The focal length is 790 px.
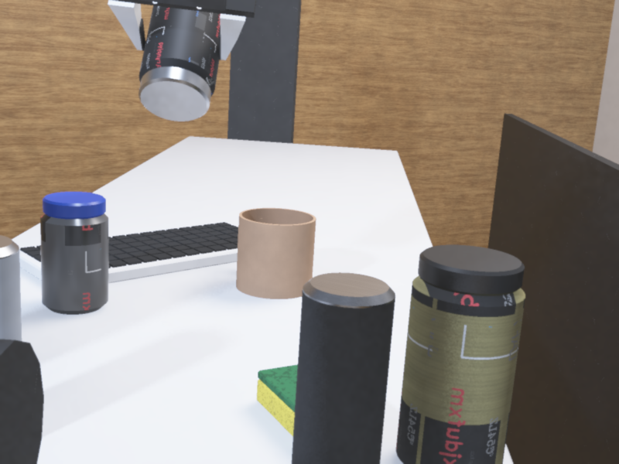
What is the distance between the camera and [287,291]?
0.830m

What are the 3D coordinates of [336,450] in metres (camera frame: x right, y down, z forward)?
(0.015, 0.123, 0.446)

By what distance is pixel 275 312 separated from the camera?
79.2cm

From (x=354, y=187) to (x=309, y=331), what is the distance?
3.471 feet

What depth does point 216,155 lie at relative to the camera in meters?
1.756

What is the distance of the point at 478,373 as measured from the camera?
0.473m

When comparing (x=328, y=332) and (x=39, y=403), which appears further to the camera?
(x=328, y=332)

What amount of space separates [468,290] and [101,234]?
40.2 centimetres

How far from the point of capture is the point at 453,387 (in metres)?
0.476

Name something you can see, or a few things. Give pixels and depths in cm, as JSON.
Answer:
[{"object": "mug", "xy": [275, 252], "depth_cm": 81.7}, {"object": "jar", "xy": [179, 63], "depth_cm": 63.9}]

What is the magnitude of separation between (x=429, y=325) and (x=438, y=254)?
1.80 inches

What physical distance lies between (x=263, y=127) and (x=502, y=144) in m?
0.606

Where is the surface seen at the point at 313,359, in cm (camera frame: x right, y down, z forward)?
(0.2, 7.1, 44.0)

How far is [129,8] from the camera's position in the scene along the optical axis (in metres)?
0.618

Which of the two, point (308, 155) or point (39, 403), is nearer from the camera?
point (39, 403)

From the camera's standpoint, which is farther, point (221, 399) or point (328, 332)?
point (221, 399)

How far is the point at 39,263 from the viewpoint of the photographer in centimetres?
85.3

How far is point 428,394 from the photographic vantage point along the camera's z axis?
48.5 centimetres
